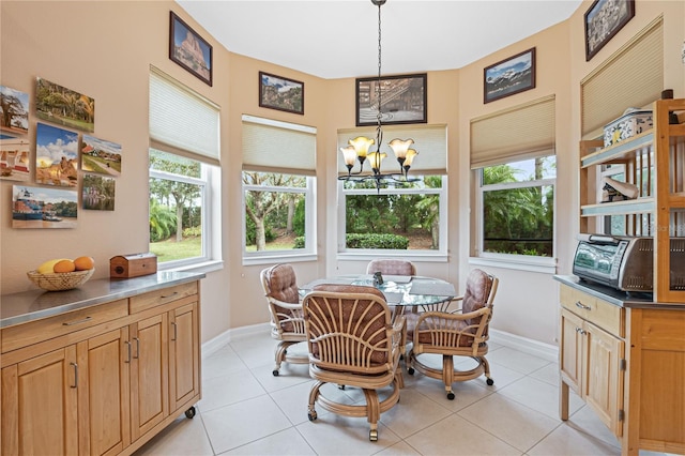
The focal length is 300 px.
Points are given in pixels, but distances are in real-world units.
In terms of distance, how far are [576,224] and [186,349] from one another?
3.57 meters

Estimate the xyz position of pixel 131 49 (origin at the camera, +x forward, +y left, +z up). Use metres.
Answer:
(2.33, 1.63, 1.38)

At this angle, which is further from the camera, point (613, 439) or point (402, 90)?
point (402, 90)

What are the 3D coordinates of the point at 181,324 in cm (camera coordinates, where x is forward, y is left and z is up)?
(203, 108, -65)

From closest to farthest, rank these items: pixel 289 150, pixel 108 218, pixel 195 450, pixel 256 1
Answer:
pixel 195 450, pixel 108 218, pixel 256 1, pixel 289 150

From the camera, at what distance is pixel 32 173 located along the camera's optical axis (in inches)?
66.6

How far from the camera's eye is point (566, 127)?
3.02 m

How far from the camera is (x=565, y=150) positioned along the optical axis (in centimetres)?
302

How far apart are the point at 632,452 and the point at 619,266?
94cm

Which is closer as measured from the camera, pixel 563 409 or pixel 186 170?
pixel 563 409

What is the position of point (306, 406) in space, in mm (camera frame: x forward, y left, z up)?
(2275, 271, -1346)

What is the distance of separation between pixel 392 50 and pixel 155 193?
116 inches

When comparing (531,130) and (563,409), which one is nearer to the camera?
(563,409)

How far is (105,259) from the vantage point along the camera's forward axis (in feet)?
6.92

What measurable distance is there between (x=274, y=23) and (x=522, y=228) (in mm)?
3466

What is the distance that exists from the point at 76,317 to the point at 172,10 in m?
2.74

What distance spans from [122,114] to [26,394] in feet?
6.19

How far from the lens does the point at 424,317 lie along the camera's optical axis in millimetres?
2375

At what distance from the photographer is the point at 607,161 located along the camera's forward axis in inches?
83.7

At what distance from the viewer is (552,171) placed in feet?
10.5

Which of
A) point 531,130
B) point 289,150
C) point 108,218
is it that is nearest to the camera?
point 108,218

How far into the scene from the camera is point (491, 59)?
3.56 m

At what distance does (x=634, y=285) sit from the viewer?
157 cm
